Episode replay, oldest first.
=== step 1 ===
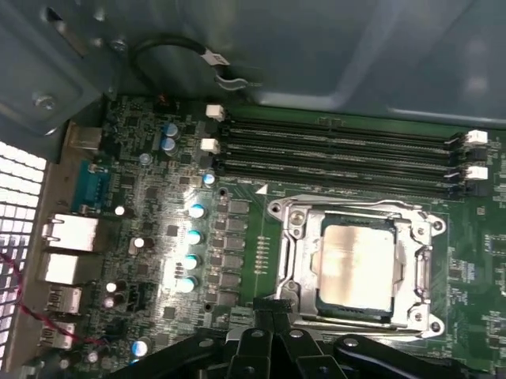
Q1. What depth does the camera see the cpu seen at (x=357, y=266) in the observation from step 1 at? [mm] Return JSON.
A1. {"result_mm": 172}

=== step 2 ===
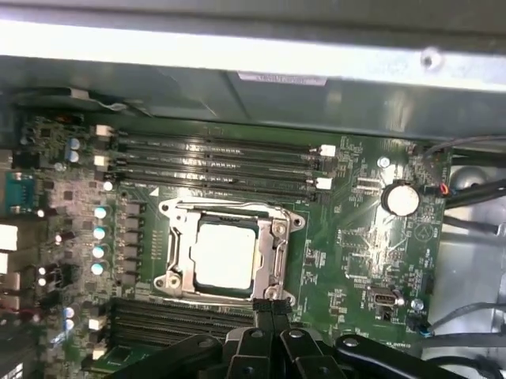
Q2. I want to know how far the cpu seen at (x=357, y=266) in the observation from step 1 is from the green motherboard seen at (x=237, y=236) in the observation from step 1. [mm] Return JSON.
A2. {"result_mm": 69}

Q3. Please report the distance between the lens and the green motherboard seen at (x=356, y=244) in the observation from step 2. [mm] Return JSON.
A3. {"result_mm": 217}

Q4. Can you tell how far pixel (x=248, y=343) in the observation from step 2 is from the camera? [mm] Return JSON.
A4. {"result_mm": 104}

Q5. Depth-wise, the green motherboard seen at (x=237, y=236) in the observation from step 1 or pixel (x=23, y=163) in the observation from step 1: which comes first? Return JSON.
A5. {"result": "pixel (x=23, y=163) in the observation from step 1"}

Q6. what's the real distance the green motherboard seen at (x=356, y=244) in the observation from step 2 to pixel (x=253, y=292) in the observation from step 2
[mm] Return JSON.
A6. {"result_mm": 78}

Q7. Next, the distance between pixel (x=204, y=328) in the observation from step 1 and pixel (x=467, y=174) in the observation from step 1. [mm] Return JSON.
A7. {"result_mm": 170}

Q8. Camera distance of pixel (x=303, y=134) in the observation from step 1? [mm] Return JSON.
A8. {"result_mm": 192}

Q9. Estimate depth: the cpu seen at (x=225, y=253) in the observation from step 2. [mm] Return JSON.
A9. {"result_mm": 216}

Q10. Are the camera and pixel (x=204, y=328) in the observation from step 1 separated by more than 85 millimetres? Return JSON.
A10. {"result": true}

